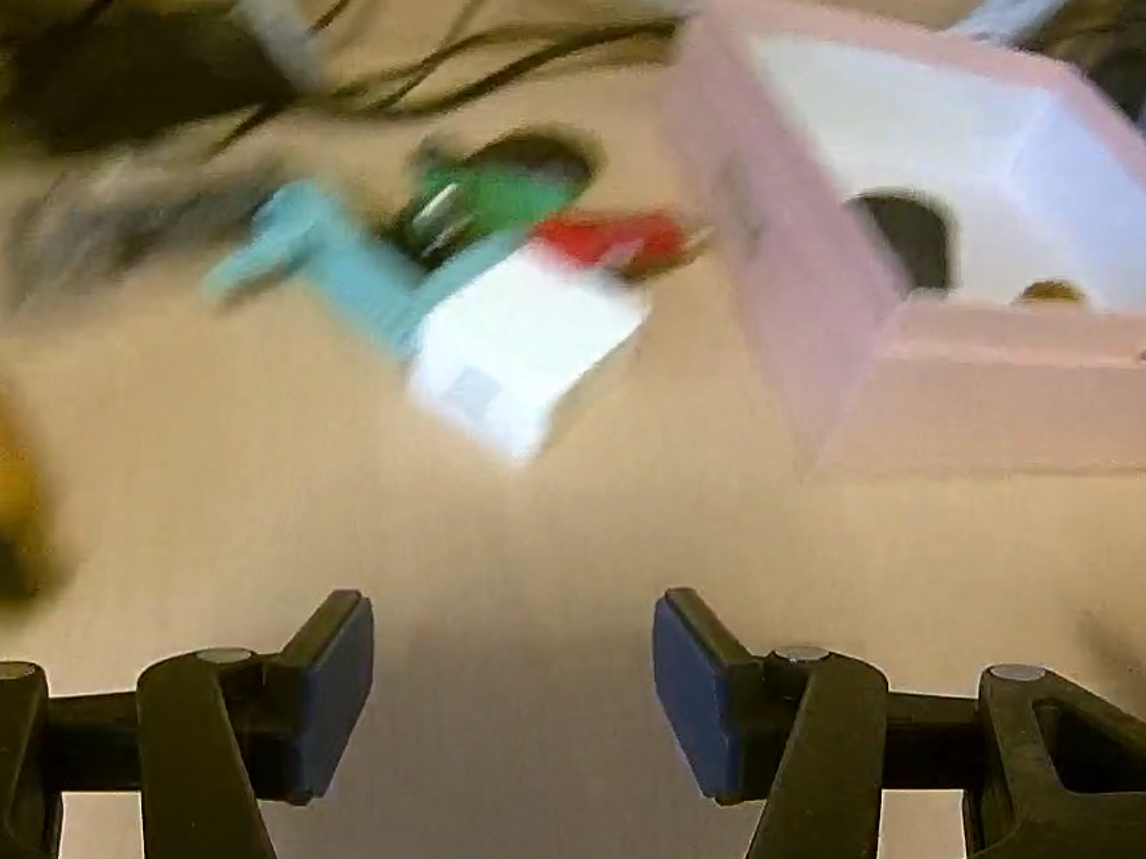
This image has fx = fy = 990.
> What width must the gripper clear to close on the white block at (517, 341)?
5.9 centimeters
> How distant is the white block at (517, 341) from the pink box at (854, 377)?
9.2 centimeters
